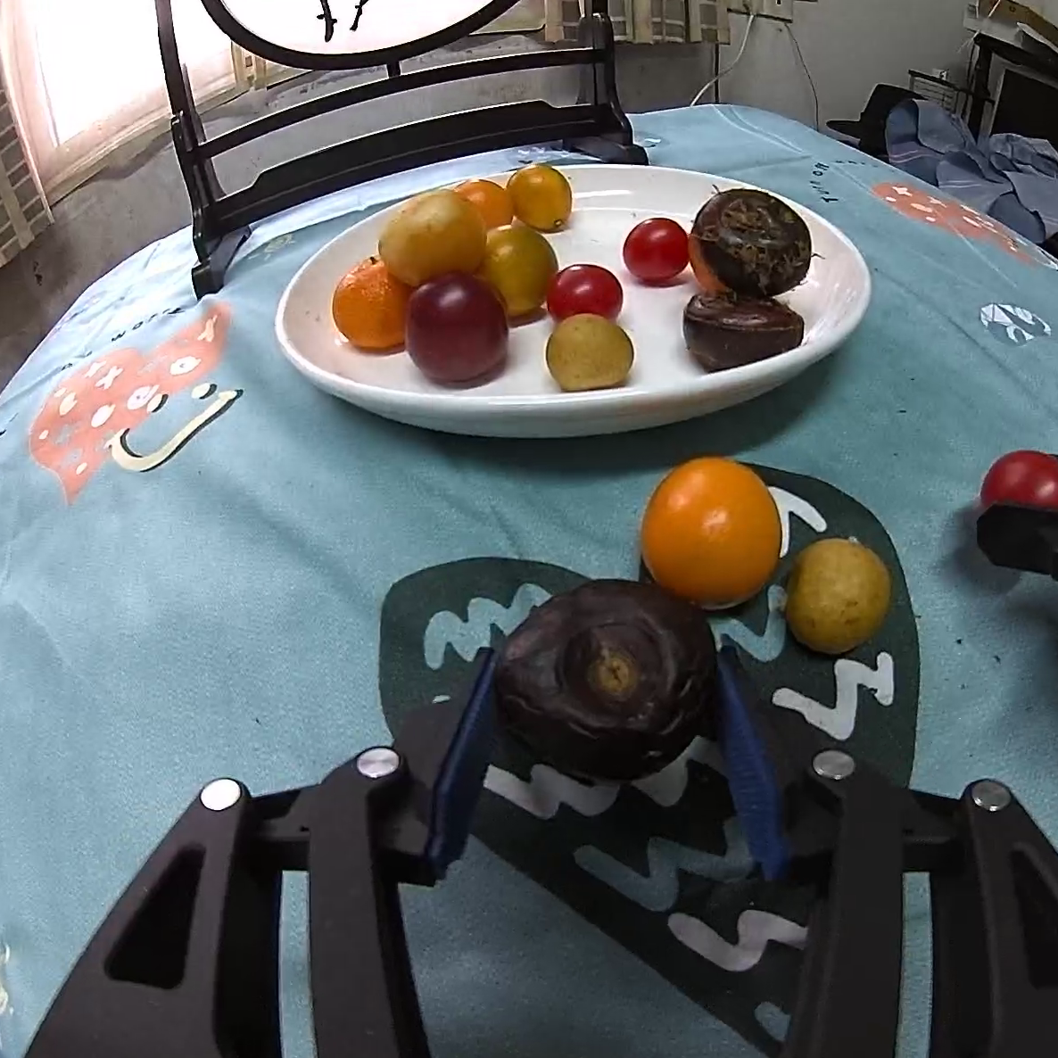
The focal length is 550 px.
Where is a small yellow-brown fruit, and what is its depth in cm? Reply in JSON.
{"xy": [838, 594], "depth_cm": 11.5}
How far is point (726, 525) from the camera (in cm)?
11.7
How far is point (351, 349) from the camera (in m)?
0.198
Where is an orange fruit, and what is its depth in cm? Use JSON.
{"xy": [711, 529], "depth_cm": 11.7}
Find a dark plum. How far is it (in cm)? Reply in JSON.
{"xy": [455, 329], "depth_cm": 16.5}
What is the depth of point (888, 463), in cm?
16.6
